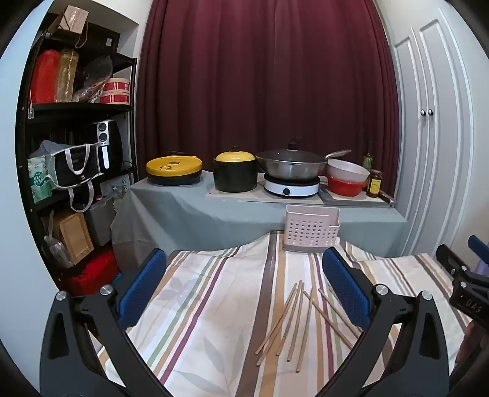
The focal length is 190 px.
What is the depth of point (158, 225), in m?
0.811
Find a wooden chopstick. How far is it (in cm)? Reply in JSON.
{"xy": [306, 330], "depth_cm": 31.8}
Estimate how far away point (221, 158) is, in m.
0.832
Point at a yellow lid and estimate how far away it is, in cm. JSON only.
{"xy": [170, 165], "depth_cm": 86.3}
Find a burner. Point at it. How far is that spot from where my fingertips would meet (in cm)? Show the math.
Where the fingertips would meet: at (244, 246), depth ≈ 13.1 cm
Burner: at (281, 188), depth ≈ 75.6 cm
Forward = object depth − fingertip depth = 75.6 − 13.1 = 62.5 cm
Right of the fingertips ≈ 14.8 cm
Down from the fingertips ≈ -7.4 cm
Total distance = √(forward² + right² + down²) = √(62.5² + 14.8² + (-7.4)²) = 64.7 cm
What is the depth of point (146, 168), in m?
0.833
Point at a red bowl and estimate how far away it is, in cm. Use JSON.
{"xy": [343, 188], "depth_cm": 75.7}
